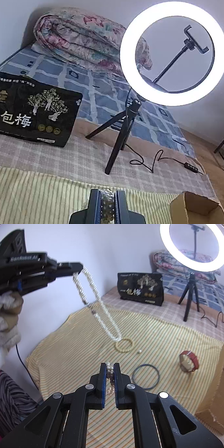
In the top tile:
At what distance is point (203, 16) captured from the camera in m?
0.363

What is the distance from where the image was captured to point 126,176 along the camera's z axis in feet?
1.743

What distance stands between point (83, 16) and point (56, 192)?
0.984 meters

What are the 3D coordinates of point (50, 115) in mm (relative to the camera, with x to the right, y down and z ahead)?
(-147, 5, 467)

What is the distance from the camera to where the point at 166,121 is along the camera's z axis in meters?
1.118

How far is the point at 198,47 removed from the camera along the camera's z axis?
0.403 meters

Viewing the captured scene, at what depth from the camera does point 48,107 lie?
45.9 centimetres

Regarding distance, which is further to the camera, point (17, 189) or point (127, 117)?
point (127, 117)

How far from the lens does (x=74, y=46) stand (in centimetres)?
111.2

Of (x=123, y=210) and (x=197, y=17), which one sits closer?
(x=123, y=210)

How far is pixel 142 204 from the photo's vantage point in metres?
0.459

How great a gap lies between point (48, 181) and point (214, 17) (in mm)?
1869

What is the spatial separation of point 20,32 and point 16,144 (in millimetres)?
739

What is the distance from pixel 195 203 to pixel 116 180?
0.246 metres

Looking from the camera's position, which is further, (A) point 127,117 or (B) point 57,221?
(A) point 127,117

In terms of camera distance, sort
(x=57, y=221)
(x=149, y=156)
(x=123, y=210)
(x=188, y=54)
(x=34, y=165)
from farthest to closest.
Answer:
(x=188, y=54) > (x=149, y=156) > (x=34, y=165) > (x=57, y=221) > (x=123, y=210)

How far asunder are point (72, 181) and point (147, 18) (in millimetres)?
382

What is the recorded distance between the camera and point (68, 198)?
37.9 centimetres

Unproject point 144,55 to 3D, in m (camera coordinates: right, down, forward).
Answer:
(0.193, -0.340, 1.151)

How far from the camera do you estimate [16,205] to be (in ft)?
1.009

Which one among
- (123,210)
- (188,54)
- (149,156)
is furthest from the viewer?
(188,54)

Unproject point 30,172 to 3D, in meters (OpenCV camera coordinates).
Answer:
(-0.172, 0.123, 0.384)

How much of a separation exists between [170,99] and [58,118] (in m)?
0.279
